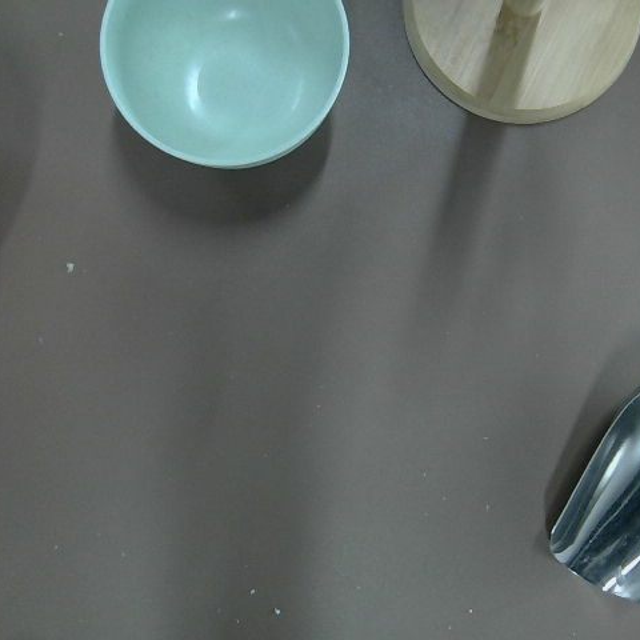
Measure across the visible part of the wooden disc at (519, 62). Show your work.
True size ~ 12.9 cm
Opposite edges: (418, 62), (627, 62)
Size in pixels = 627 - 418 = 209 px
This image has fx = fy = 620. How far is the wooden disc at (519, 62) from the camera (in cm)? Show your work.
Distance = focal length * true size / size in pixels = 620 * 12.9 / 209 = 38.3 cm
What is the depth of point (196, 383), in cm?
38.1
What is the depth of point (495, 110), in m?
0.38
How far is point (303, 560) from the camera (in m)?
0.38
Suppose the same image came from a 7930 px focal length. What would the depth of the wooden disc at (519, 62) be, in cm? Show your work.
Distance = focal length * true size / size in pixels = 7930 * 12.9 / 209 = 489.5 cm
